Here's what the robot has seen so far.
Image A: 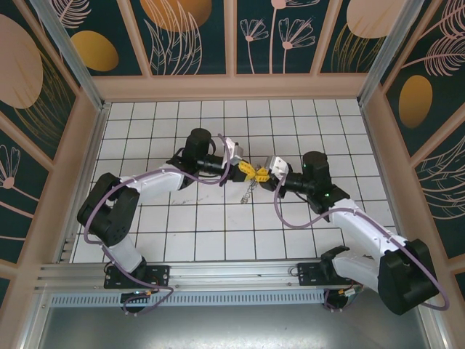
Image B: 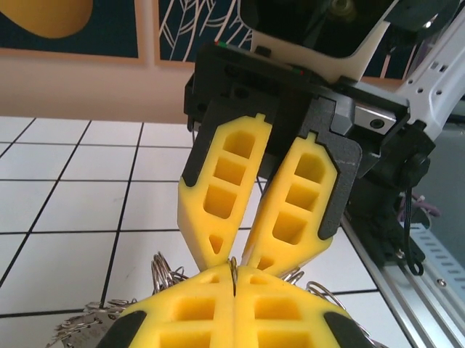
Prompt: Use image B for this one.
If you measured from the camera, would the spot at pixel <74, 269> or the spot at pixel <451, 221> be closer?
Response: spot at pixel <74, 269>

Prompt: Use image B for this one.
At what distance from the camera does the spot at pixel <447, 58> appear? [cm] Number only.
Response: 31.0

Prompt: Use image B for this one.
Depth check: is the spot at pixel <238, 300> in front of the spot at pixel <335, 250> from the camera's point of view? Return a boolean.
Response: true

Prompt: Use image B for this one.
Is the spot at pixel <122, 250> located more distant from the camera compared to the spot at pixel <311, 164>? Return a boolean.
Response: true

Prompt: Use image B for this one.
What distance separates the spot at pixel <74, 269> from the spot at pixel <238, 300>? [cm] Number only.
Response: 29.6

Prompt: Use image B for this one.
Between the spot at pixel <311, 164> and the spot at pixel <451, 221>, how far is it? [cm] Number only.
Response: 45.7

